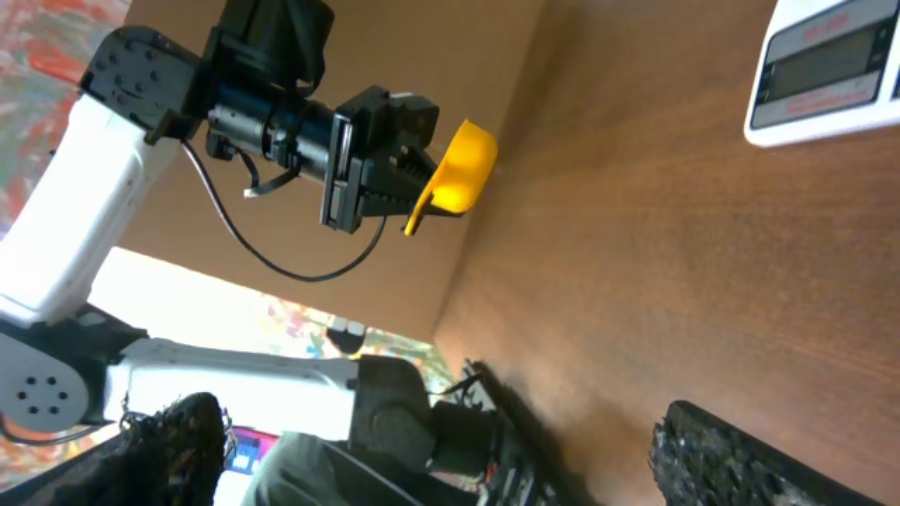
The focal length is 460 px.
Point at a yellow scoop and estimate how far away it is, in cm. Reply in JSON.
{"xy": [454, 187], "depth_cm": 31.2}
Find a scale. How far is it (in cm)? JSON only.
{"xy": [826, 92], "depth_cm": 22.0}
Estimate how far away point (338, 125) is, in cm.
30.2
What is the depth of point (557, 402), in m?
0.402
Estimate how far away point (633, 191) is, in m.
0.389
